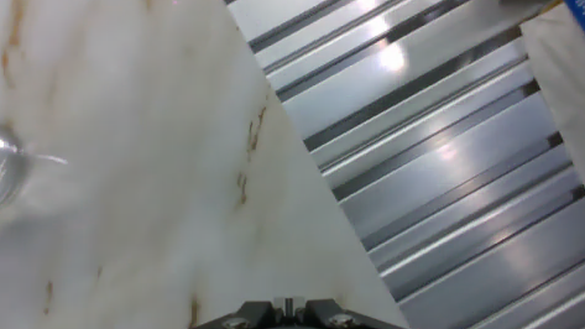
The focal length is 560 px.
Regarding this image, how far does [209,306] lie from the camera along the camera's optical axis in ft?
1.267

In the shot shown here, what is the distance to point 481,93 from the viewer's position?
400 millimetres

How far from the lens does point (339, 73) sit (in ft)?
1.309

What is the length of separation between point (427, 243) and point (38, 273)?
268mm

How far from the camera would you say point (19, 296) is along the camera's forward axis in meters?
0.384

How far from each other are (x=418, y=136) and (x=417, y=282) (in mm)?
103

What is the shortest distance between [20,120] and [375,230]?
25.8 centimetres

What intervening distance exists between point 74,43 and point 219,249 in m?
0.176

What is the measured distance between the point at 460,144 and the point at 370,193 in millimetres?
74

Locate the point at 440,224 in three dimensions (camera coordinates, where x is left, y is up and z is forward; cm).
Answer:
(-10.5, -4.2, 39.4)

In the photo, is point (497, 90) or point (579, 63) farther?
point (497, 90)

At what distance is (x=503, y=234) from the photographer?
0.395m

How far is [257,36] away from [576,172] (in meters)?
0.247

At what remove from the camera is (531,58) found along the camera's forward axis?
0.399 meters

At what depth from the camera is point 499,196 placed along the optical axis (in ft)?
1.298

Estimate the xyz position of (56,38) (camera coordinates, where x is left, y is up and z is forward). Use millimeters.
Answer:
(165, 88, 393)

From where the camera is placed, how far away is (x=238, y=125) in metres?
0.392

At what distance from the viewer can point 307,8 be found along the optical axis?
401 mm

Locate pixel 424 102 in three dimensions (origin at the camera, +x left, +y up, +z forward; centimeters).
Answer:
(-9.5, 4.5, 39.9)
